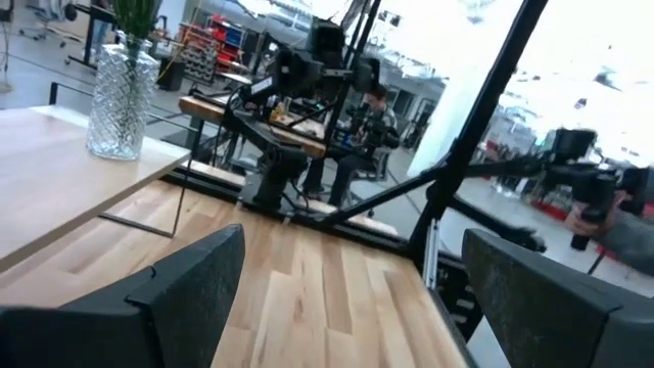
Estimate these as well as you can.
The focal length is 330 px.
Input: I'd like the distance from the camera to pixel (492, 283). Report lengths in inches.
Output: 3.7 inches
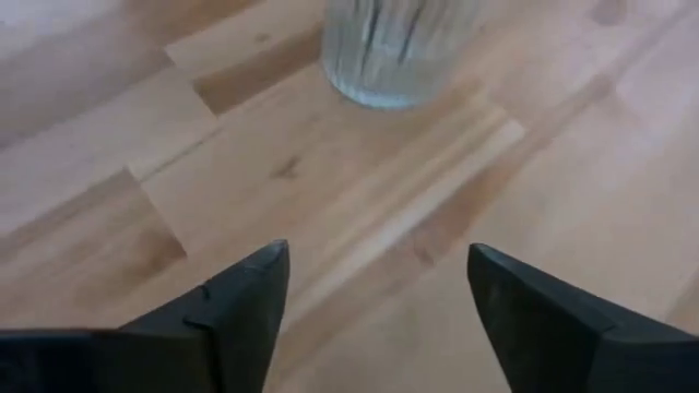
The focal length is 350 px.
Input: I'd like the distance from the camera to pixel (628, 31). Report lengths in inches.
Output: 8.0 inches
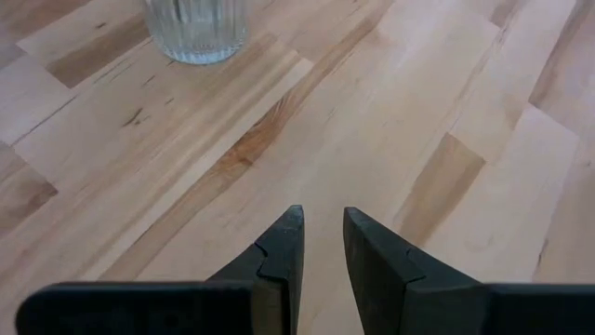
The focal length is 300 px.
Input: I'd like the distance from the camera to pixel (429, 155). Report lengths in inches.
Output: 7.4 inches
